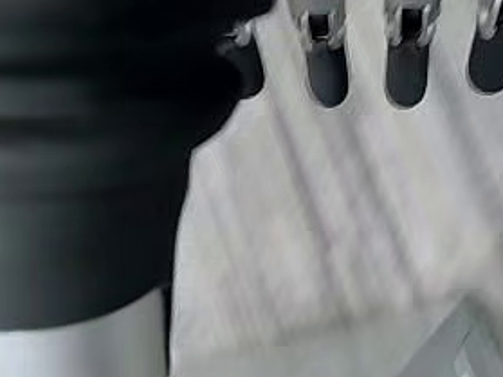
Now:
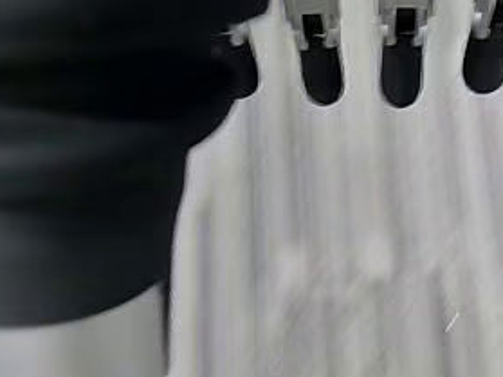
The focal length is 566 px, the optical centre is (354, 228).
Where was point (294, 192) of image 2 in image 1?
out of view
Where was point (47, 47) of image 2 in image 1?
on the gripper
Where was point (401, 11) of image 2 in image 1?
on the gripper
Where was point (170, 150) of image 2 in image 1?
on the gripper
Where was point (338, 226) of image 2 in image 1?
out of view
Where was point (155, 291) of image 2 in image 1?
on the gripper
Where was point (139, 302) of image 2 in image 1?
on the gripper
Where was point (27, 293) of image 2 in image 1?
on the gripper
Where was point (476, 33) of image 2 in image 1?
on the gripper
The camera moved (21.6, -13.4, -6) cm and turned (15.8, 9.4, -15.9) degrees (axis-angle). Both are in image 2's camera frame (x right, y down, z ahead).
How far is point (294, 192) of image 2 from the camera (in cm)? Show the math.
Match in image 1: out of view, so can't triangulate
Depth ≈ 67.6 cm
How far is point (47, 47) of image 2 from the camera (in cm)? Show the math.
Match in image 1: it moves with the camera, so can't triangulate
Depth ≈ 4.7 cm
